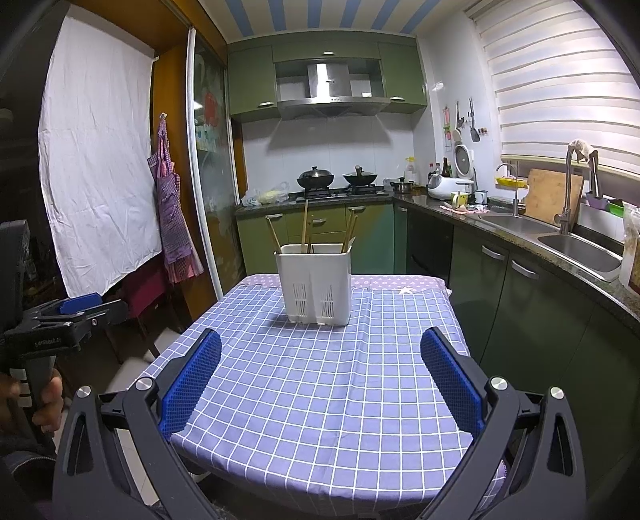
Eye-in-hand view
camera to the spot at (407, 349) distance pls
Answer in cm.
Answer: About 40.5cm
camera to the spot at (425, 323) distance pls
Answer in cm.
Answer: About 47.1cm
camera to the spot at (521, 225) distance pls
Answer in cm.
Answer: About 82.4cm
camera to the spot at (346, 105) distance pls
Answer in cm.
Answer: About 175.6cm
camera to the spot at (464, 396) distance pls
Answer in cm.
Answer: About 6.8cm
